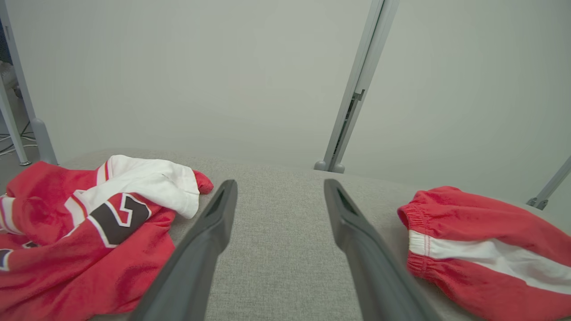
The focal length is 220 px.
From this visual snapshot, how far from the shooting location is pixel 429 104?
0.692 m

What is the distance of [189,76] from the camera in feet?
2.047

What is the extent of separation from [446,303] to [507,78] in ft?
2.664

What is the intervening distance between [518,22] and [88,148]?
1382 millimetres

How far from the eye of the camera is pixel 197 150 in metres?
0.723

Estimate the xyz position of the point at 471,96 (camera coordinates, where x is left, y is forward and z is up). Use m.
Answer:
(-0.599, 0.685, 0.188)

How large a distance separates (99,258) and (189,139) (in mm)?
604

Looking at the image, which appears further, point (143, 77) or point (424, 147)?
point (424, 147)

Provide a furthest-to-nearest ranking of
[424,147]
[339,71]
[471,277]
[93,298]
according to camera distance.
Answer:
[424,147] → [339,71] → [471,277] → [93,298]

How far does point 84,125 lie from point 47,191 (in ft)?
2.087

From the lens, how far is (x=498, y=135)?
2.451ft

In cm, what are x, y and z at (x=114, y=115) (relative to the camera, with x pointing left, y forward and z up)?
(52.6, 66.0, 12.1)

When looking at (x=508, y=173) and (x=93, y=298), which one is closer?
(x=93, y=298)

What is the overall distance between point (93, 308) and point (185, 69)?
2.011 feet

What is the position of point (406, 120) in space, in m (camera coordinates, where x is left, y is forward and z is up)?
(-0.399, 0.715, 0.112)

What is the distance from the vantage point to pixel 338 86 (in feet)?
2.166

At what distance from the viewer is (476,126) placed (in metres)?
0.730

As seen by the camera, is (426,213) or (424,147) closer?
(426,213)

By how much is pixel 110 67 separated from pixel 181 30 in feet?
0.771

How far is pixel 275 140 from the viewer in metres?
0.725

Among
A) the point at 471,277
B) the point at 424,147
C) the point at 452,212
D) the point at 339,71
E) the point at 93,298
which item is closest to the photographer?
the point at 93,298

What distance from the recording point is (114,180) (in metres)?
0.199

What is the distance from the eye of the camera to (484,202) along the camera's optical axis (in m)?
0.244
